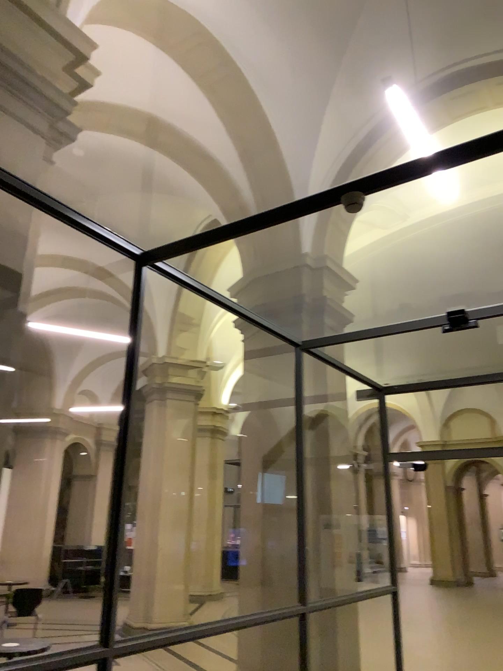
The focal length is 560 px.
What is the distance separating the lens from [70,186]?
9.43ft

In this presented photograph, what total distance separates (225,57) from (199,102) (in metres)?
0.25

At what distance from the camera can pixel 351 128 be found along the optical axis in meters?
2.32

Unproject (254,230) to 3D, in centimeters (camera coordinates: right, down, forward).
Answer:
(2, -52, 299)

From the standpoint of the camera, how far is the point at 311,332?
4676mm

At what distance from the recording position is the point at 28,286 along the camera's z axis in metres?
3.14

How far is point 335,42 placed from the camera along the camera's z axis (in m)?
1.90

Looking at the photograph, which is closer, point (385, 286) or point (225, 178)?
point (225, 178)

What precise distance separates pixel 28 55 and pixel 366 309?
9.49ft

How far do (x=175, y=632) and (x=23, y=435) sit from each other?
1378mm

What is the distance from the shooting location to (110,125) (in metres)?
2.34

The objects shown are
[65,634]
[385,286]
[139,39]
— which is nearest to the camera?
[139,39]

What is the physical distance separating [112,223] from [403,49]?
1.82 metres

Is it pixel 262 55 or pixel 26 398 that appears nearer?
pixel 262 55

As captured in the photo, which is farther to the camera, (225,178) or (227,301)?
(227,301)

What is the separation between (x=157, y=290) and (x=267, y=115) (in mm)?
1550

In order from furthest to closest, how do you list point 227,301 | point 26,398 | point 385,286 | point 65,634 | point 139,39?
point 227,301, point 385,286, point 26,398, point 65,634, point 139,39

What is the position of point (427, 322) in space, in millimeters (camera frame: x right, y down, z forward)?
(1366, -46, 4316)

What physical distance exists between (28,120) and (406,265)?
2.28m

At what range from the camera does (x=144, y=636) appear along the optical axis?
9.44 feet

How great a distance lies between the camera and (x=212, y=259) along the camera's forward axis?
12.0 ft

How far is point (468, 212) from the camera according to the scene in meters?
2.90

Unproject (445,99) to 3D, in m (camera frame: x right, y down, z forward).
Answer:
(0.76, -0.89, 2.17)
